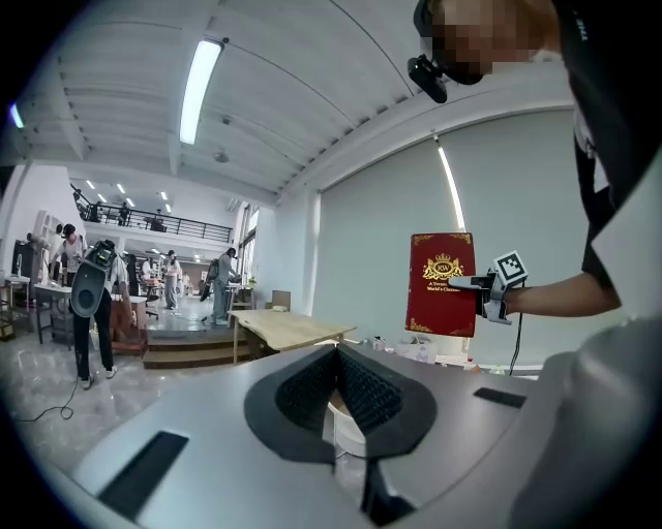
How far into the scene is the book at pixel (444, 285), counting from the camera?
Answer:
approximately 355 mm
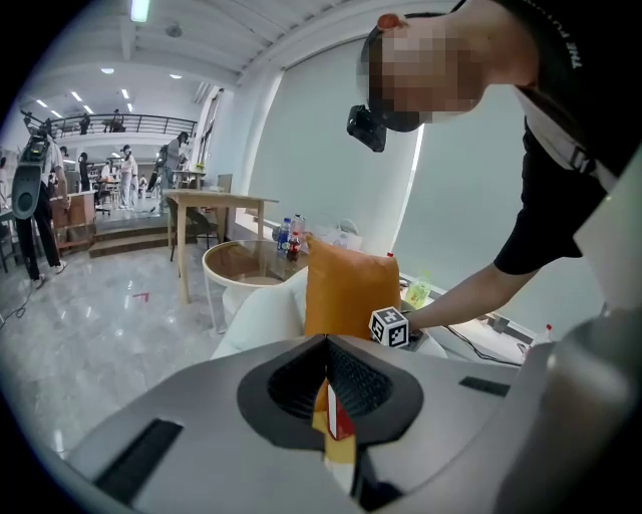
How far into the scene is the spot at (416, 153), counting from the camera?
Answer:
approximately 710 mm
